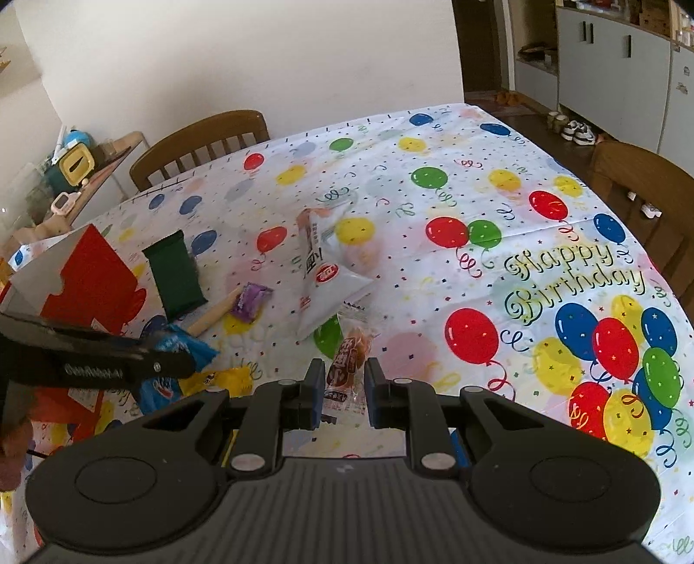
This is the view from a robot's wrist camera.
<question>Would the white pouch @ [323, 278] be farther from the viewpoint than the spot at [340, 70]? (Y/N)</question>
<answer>N</answer>
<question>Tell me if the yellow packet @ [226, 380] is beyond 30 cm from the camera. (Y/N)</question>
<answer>N</answer>
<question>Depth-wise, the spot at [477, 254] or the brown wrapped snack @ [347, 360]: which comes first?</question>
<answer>the brown wrapped snack @ [347, 360]</answer>
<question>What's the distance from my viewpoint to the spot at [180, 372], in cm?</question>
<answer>around 17.2 cm</answer>
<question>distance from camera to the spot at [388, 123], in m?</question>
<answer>around 0.483 m</answer>
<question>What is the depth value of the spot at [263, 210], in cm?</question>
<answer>around 39.2 cm</answer>
